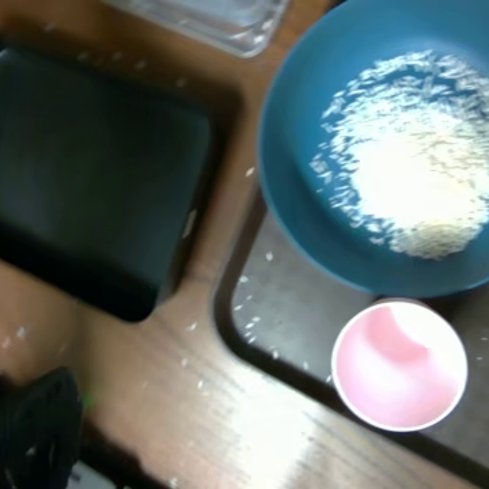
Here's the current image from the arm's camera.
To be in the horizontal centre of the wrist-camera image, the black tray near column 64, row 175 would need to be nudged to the right.
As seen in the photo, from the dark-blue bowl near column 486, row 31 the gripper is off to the left.
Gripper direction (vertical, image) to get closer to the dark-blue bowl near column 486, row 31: up.
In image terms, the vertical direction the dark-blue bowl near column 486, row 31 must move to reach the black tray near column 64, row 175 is down.
